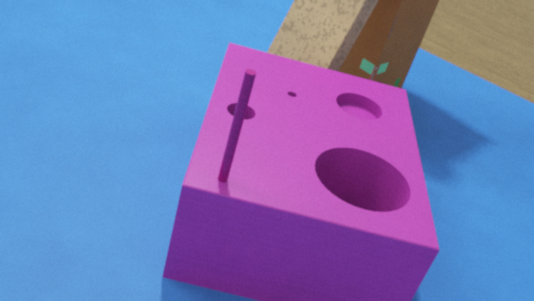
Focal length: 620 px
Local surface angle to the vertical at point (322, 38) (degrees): 20
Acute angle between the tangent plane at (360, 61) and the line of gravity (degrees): 0
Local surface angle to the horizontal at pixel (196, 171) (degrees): 0
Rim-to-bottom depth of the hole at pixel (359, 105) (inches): 0.3
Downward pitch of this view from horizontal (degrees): 34
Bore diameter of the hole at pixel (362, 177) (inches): 1.8
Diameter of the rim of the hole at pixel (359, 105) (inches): 1.0
